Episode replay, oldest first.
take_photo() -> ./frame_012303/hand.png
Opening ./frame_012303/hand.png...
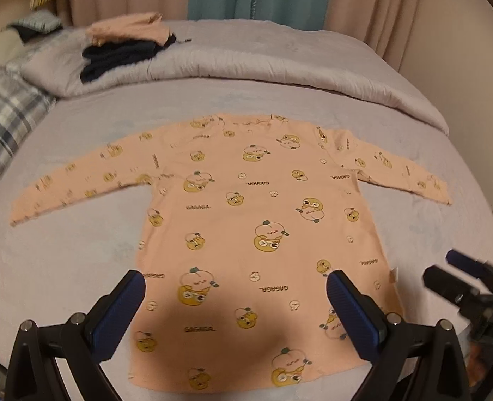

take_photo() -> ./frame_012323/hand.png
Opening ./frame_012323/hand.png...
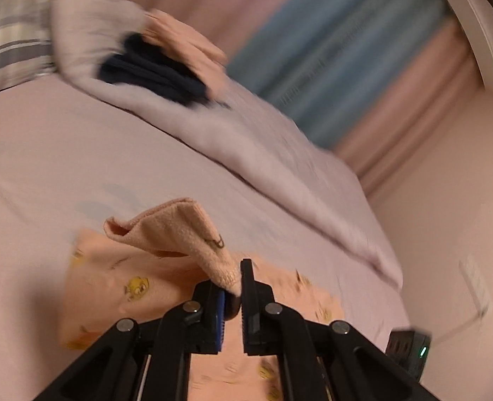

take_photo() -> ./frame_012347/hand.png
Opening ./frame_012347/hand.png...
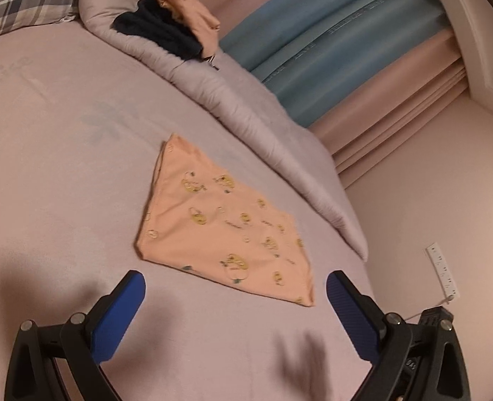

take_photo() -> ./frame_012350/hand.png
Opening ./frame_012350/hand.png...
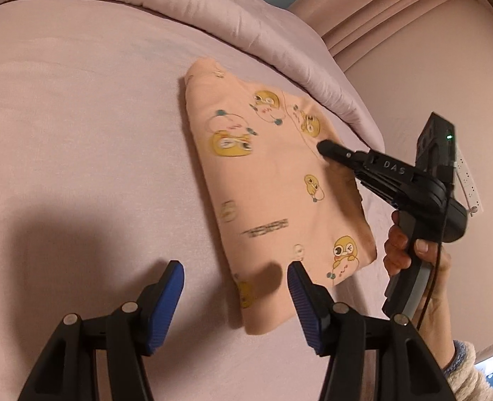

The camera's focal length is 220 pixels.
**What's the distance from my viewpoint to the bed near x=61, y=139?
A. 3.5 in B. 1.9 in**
A

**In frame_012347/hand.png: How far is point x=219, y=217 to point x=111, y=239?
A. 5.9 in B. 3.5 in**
A

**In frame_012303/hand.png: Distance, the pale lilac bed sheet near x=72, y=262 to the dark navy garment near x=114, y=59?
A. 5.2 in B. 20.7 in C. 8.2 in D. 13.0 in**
B

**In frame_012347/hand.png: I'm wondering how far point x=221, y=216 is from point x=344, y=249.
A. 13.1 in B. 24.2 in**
B

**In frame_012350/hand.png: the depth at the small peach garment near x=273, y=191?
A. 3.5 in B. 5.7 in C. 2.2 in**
B

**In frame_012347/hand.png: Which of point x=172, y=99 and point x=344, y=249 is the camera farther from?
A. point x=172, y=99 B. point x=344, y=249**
B

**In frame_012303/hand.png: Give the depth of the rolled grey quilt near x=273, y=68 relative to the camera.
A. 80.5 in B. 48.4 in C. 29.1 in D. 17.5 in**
D

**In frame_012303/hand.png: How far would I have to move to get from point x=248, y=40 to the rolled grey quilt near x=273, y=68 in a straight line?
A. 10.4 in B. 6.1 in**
A

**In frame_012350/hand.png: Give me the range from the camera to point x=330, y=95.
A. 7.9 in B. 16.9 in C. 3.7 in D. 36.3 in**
B

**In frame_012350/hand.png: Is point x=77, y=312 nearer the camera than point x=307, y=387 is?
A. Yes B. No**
A

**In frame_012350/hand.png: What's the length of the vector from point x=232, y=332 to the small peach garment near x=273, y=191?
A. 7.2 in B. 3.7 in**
B

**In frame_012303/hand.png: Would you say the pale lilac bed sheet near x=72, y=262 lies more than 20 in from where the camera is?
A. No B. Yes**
A

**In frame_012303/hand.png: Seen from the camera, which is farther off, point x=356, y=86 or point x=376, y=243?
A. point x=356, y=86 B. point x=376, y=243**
A

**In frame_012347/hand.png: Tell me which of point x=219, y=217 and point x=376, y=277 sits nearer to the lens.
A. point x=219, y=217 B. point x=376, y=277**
A

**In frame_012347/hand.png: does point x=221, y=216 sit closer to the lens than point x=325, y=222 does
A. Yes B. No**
A

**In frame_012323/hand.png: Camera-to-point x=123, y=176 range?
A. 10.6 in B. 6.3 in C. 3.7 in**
A

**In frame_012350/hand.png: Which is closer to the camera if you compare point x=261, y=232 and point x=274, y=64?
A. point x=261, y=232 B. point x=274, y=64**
A

